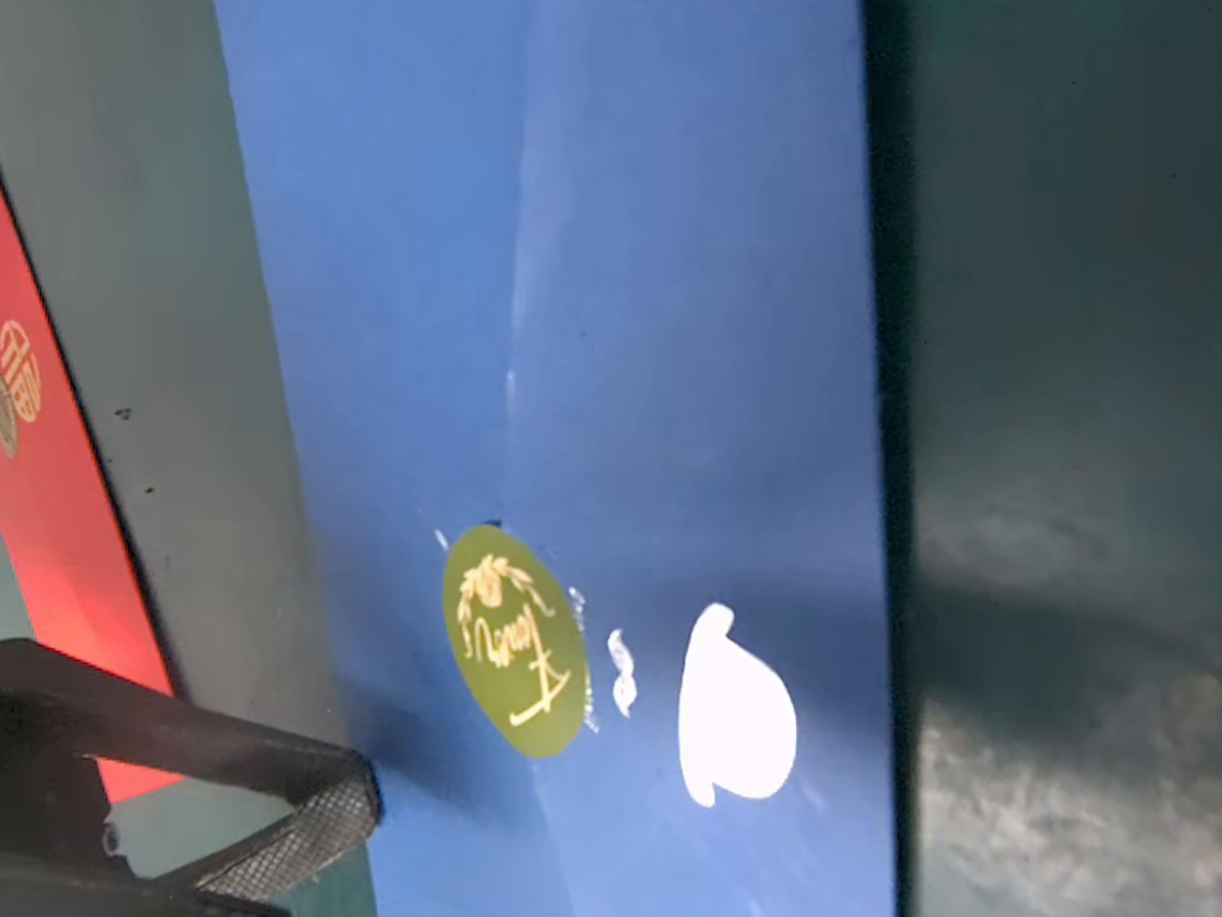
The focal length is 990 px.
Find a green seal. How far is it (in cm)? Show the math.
Location: (507, 607)
Edges: (464, 536), (568, 744)
Apparent span = sqrt((568 - 464)^2 + (744 - 536)^2) = 233 px
Actual span: about 3.0 cm
Distance = focal length * actual span / apparent span = 990 * 3.0 / 233 = 12.7 cm
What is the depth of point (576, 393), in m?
0.12
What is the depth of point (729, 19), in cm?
9.3
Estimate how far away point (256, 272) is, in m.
0.17
